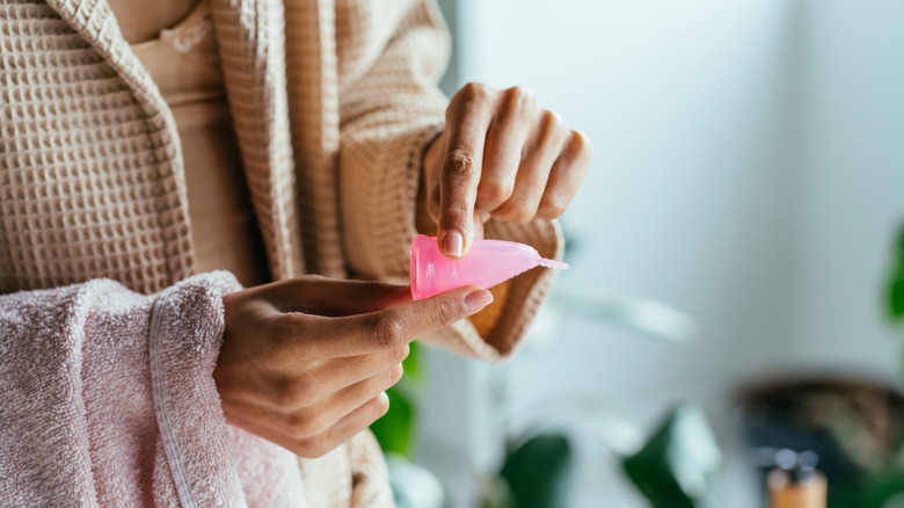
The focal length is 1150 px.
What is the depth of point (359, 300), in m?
0.488
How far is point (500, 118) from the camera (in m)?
0.531
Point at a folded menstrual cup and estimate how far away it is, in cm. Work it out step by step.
Location: (471, 266)
Edge pixels: (412, 270), (567, 265)
Span in the image = √((567 - 412)² + (270 - 265)²) = 155 px
Actual span ≈ 6.7 cm
Distance from the camera = focal length · actual span / span in the image = 1150 · 6.7 / 155 = 49.7 cm
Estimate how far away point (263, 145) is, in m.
0.601
